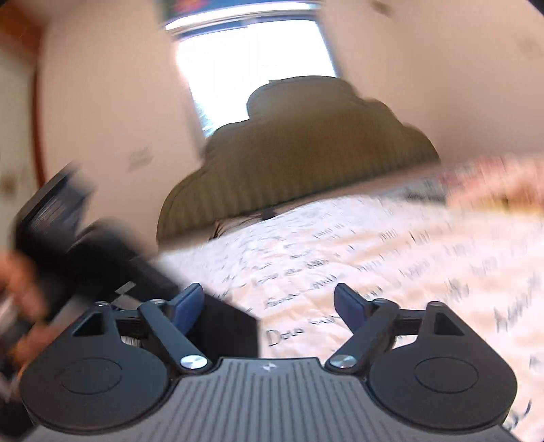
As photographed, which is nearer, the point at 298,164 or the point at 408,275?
the point at 408,275

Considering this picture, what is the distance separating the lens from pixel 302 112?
60.80 inches

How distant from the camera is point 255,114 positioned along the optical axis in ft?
4.87

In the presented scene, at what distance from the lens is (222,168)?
4.845 ft

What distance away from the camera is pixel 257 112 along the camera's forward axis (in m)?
1.49

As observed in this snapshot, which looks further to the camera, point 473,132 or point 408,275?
point 473,132

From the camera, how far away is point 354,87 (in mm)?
1661

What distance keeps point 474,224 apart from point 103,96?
1.97 metres

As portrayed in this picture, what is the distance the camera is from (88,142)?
4.294ft

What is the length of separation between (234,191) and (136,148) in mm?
698

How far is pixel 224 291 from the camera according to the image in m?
0.34

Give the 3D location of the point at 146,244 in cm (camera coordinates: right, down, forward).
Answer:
(-77.9, 9.0, 146.4)

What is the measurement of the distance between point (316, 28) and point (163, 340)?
228.4 cm

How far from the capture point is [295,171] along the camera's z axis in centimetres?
157.9

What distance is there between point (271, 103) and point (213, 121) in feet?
1.27

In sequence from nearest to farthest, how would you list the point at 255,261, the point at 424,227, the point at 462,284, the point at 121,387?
1. the point at 121,387
2. the point at 462,284
3. the point at 424,227
4. the point at 255,261

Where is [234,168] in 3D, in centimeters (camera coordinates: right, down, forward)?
(-21.7, -36.8, 149.3)

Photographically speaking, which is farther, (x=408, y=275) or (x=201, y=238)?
(x=201, y=238)

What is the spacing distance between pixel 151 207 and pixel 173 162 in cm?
30.4

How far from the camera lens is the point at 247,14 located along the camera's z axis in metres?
1.39

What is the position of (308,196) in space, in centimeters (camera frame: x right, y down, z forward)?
(24.0, -21.7, 161.9)

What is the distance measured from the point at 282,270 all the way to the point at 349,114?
1.63 metres

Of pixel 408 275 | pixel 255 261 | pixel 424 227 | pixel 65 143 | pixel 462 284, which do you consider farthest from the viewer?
pixel 65 143
